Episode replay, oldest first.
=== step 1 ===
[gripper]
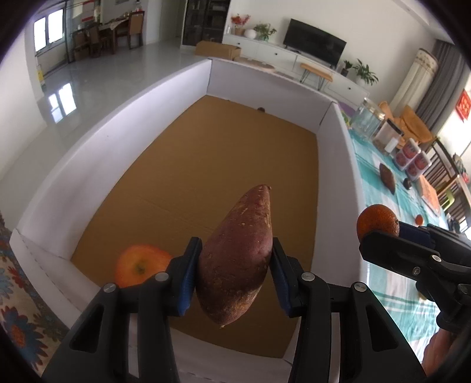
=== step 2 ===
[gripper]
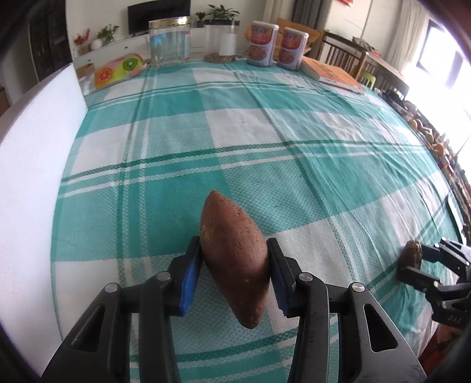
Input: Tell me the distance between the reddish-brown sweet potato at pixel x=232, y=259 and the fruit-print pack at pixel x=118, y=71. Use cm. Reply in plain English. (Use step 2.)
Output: Straight-line distance, the reddish-brown sweet potato at pixel x=232, y=259 to the fruit-print pack at pixel x=118, y=71: 41.3 cm.
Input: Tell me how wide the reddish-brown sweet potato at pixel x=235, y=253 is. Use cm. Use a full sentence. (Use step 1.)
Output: The width of the reddish-brown sweet potato at pixel x=235, y=253 is 3.8 cm.
